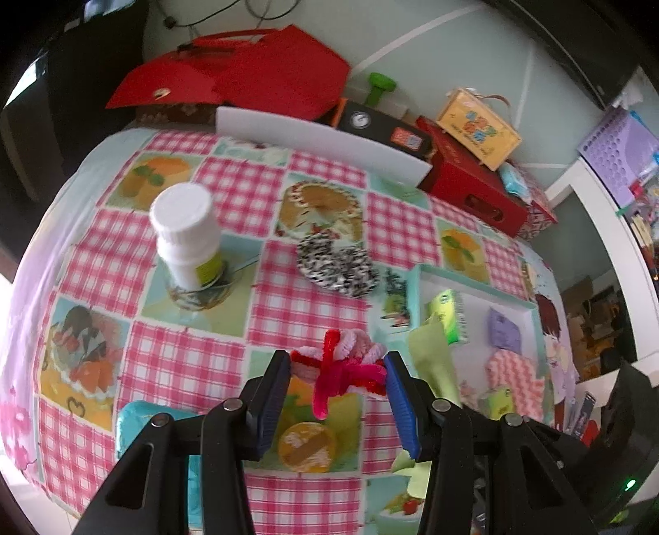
Estimate depth: the surface at (134, 397). I need it in cm.
=> 16.1 centimeters.
The surface at (240, 361) — depth in cm?
=> 21.1 centimeters.
Farther one, the surface at (449, 94) or the surface at (265, 493)?
=> The surface at (449, 94).
What's the range from the camera to the surface at (364, 311) in cm?
=> 27.2 centimeters.
camera to the surface at (363, 117) distance pls
I need it in cm.
=> 34.1 centimeters.
Say the depth of the surface at (349, 155). I need it in cm.
=> 39.4 centimeters.
For the log: distance between the surface at (240, 361) and the surface at (363, 117) in cm?
=> 39.2 centimeters.
What's the 3D distance the surface at (449, 94) to the surface at (134, 397) in cm?
=> 84.7 centimeters.
